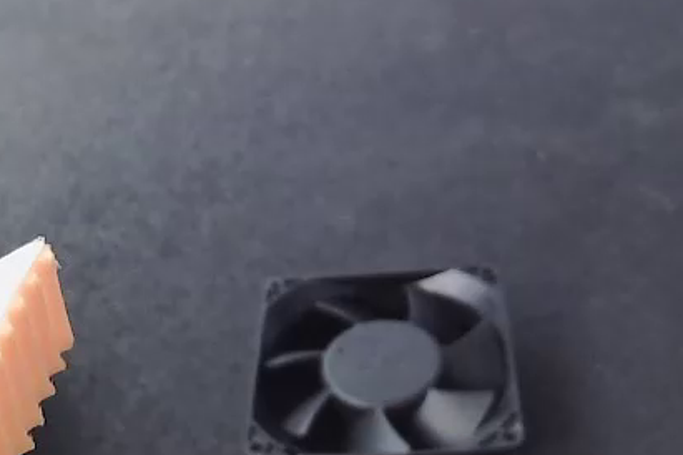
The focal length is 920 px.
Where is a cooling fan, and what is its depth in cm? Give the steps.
Position in the image: (386, 394)
Opposite edges: (253, 397), (515, 381)
Size in pixels = sqrt((515 - 253)^2 + (397 - 381)^2) = 262 px
Real size ≈ 9.1 cm
Distance from the camera = focal length * real size / size in pixels = 920 * 9.1 / 262 = 32.0 cm
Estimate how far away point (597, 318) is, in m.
0.365
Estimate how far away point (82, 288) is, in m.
0.406
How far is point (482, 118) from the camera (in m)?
0.510
